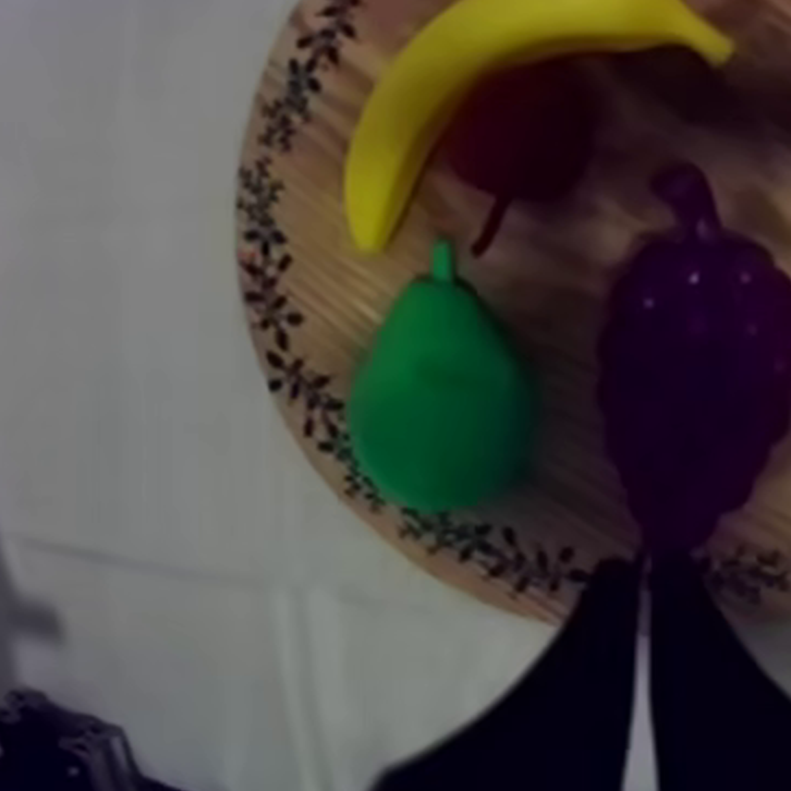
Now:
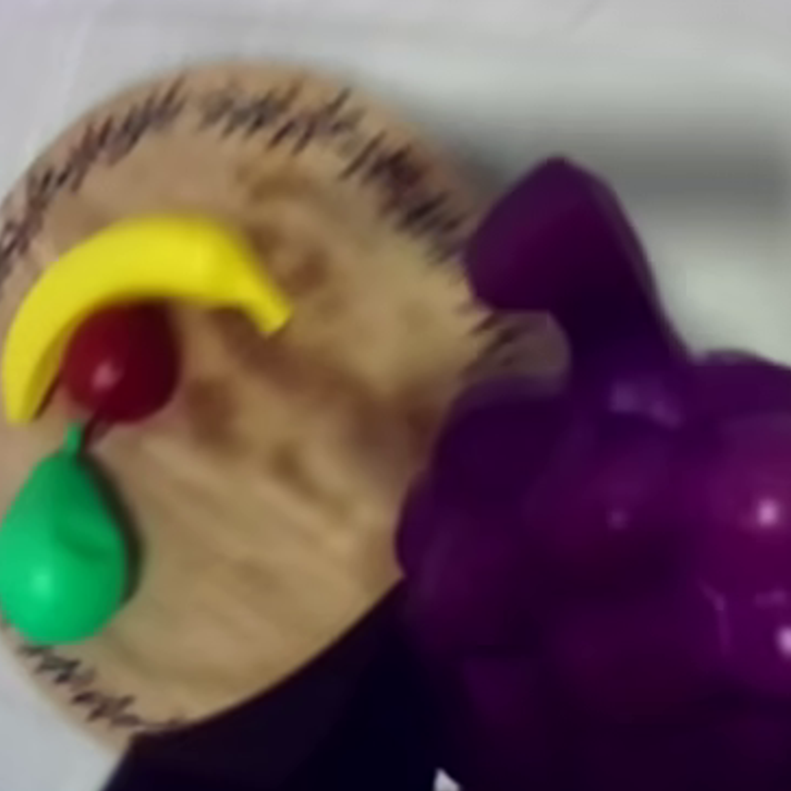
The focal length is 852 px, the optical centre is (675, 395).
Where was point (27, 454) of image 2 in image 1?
[375, 293]
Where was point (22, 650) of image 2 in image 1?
[406, 530]
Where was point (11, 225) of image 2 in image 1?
[309, 37]
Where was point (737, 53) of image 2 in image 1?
out of view
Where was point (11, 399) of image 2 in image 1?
[363, 220]
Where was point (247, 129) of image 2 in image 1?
out of view
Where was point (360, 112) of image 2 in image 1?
out of view
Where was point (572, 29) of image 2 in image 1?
out of view
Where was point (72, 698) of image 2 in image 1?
[478, 571]
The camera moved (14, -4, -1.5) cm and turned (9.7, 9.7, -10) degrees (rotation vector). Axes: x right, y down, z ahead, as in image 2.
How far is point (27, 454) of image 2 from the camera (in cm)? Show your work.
In image 1: (375, 293)
Lens distortion: too large to triangulate
Estimated depth ≈ 31.5 cm
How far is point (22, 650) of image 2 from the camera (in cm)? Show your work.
In image 1: (406, 530)
Lens distortion: too large to triangulate
Estimated depth ≈ 31.0 cm
